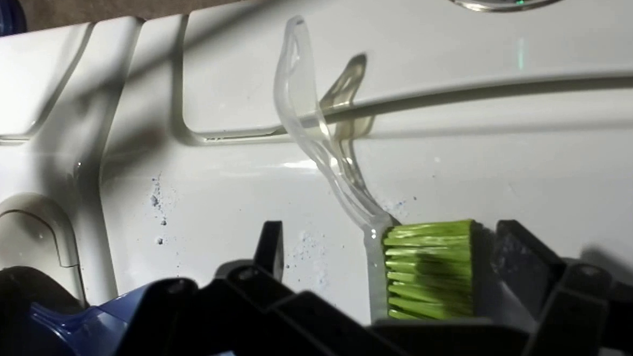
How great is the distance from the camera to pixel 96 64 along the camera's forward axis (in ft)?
1.304

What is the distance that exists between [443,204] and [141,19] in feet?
1.162

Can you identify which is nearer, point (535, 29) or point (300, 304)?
point (300, 304)

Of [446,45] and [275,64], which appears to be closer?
[446,45]

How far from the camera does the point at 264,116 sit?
301mm

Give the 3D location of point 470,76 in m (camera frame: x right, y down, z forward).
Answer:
(0.095, -0.063, 0.246)

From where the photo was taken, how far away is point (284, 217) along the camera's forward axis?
0.953 feet

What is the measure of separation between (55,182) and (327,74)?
11.44 inches

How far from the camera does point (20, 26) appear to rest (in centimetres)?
169.6

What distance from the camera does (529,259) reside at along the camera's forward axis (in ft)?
0.438

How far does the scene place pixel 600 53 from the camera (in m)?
0.224

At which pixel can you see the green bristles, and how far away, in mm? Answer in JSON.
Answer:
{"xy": [429, 268], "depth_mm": 223}

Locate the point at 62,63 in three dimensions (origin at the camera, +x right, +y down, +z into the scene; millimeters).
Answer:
(-269, -121, 420)

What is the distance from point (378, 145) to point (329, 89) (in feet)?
0.196

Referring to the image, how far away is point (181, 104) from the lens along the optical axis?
1.115 feet

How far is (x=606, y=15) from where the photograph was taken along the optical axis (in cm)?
23.0

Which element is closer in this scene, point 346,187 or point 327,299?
point 346,187

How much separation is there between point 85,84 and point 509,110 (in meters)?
0.383
